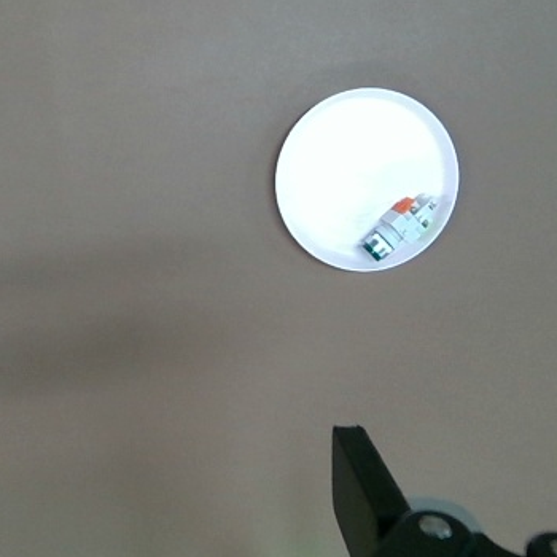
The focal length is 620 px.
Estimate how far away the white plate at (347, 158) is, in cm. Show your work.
Physical size ~ 18.7 cm
Opposite edges: (274, 179), (459, 179)
Apparent size = 459 - 274 = 185 px
Distance from the camera = focal length * physical size / apparent size = 620 * 18.7 / 185 = 62.7 cm
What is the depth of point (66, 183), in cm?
63.7
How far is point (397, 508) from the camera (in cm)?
11.4
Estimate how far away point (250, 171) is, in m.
0.634
